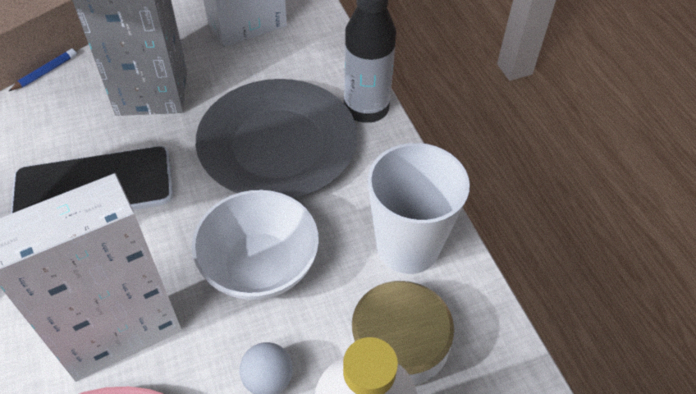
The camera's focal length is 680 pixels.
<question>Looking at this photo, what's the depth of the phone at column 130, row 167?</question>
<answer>69.1 cm</answer>
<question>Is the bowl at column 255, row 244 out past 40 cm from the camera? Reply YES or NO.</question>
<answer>YES</answer>
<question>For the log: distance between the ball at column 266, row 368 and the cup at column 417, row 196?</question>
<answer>21.2 cm</answer>
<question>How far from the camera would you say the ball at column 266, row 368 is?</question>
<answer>53.1 cm</answer>
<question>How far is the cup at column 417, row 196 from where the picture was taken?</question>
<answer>63.5 cm</answer>
